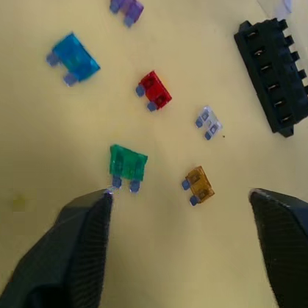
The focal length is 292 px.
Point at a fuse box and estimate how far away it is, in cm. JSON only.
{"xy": [276, 75], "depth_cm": 24.4}
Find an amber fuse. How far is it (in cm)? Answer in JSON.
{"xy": [200, 183], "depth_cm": 16.0}
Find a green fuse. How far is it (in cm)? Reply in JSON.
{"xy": [127, 162], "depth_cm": 12.8}
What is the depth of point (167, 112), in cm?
16.7
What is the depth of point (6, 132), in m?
0.105
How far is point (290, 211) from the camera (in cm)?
7.2
